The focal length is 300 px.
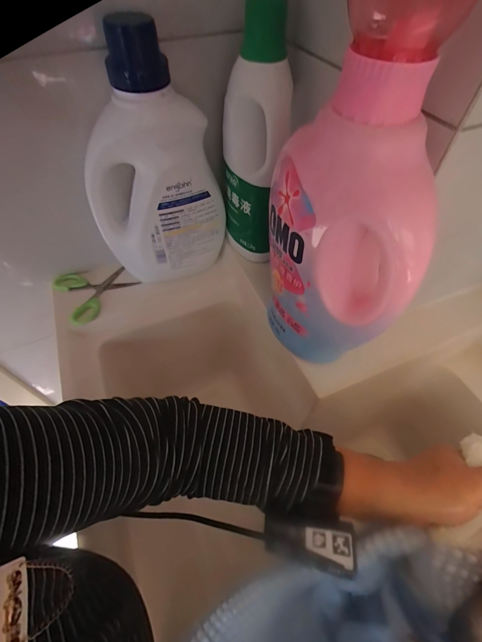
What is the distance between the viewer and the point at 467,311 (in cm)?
42.5

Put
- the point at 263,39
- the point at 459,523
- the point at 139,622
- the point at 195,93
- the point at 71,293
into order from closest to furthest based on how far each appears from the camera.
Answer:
1. the point at 139,622
2. the point at 459,523
3. the point at 263,39
4. the point at 195,93
5. the point at 71,293

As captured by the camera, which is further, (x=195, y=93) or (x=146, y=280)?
(x=146, y=280)

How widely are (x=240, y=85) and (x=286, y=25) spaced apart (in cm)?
6.3

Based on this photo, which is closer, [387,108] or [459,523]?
[387,108]

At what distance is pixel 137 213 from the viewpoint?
1.326ft

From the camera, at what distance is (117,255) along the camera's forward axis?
1.512 feet

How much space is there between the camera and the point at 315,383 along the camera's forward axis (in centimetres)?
40.2

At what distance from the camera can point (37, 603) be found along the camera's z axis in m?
0.158

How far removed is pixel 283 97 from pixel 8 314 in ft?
4.794

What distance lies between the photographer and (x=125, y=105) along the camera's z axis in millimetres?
324

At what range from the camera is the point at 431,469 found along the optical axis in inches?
9.79

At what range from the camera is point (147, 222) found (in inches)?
15.82

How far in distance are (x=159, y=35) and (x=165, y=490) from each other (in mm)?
426

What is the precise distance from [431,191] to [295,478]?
0.764ft

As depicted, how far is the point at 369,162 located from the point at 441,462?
0.783ft

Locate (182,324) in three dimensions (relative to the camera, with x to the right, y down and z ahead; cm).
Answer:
(-9.4, 0.6, 48.3)

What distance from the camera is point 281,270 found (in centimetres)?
31.0

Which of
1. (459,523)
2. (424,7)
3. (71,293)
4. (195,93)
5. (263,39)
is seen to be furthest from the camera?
(71,293)

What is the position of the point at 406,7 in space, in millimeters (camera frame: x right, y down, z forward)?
(89, -169, 165)

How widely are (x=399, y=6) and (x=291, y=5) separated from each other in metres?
0.173

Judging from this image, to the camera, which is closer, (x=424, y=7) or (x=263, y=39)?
(x=424, y=7)

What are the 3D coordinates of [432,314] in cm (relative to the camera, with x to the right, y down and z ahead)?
(25.2, -0.8, 40.3)
